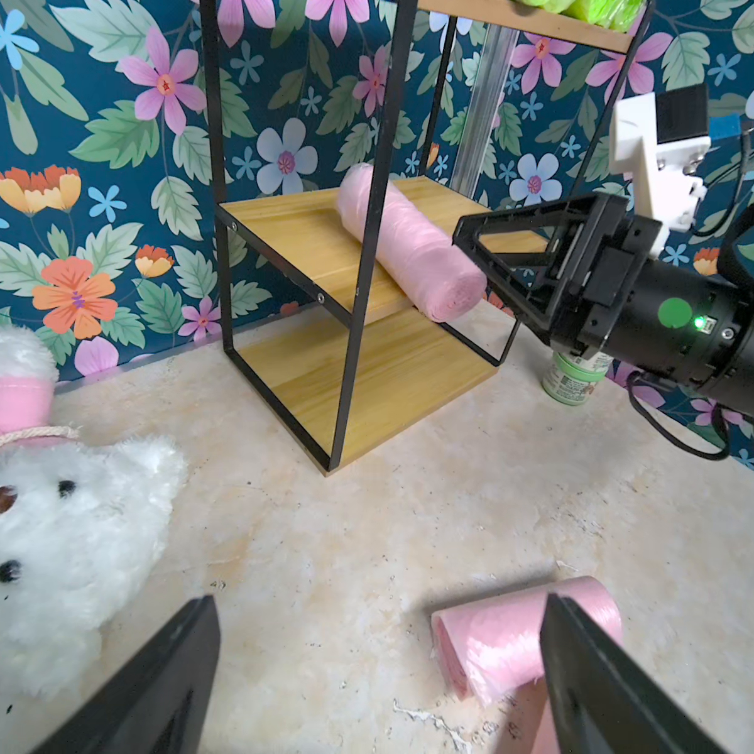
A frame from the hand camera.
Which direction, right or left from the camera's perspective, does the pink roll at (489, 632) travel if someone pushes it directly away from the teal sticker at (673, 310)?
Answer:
left
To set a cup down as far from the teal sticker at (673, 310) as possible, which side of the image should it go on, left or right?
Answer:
left
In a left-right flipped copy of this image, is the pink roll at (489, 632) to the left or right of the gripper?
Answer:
left
